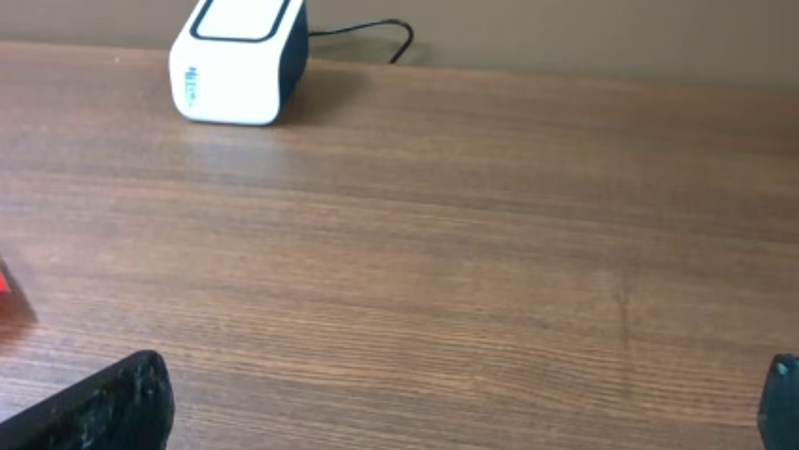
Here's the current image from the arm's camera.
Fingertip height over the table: 163 mm
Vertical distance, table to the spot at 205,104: 17 mm
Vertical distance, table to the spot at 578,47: 24 mm
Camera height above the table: 242 mm
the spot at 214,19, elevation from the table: 71 mm
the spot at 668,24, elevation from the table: 54 mm
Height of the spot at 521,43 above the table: 24 mm
